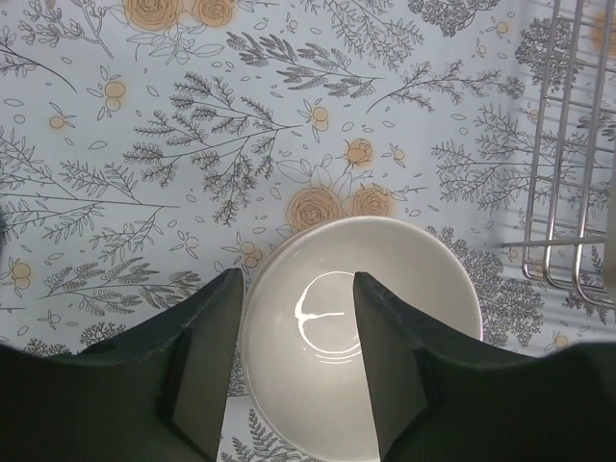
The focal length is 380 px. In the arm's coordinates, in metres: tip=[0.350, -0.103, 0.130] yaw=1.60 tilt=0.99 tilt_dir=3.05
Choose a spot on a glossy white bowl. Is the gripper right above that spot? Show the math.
Glossy white bowl: at (304, 372)
Where the gripper would land: (270, 276)
Error right in the image ~ 0.018 m
Error up in the image ~ -0.058 m
Image right, in the arm's axes = (cos(yaw), sin(yaw)) = (cos(1.60), sin(1.60)) = (-0.029, 1.000)
Image up, in the arm's axes = (-sin(yaw), cos(yaw)) = (-1.000, -0.029)
Move = error right * image right + error up * image up = 0.018 * (-0.029, 1.000) + (-0.058) * (-1.000, -0.029) = (0.057, 0.020) m
New position = tip + move = (0.350, -0.103) + (0.057, 0.020) = (0.407, -0.083) m
Length of the move = sqrt(0.057**2 + 0.020**2) = 0.060 m
Lined up (within 0.02 m)? 0.060 >= 0.02, so no
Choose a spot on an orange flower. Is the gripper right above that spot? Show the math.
Orange flower: at (150, 14)
Where the gripper would land: (270, 276)
Error right in the image ~ -0.085 m
Error up in the image ~ 0.177 m
Image right, in the arm's axes = (cos(yaw), sin(yaw)) = (cos(1.60), sin(1.60)) = (-0.029, 1.000)
Image up, in the arm's axes = (-sin(yaw), cos(yaw)) = (-1.000, -0.029)
Move = error right * image right + error up * image up = -0.085 * (-0.029, 1.000) + 0.177 * (-1.000, -0.029) = (-0.175, -0.090) m
New position = tip + move = (0.350, -0.103) + (-0.175, -0.090) = (0.175, -0.193) m
Length of the move = sqrt((-0.175)**2 + (-0.090)**2) = 0.197 m
Lined up (within 0.02 m)? 0.197 >= 0.02, so no
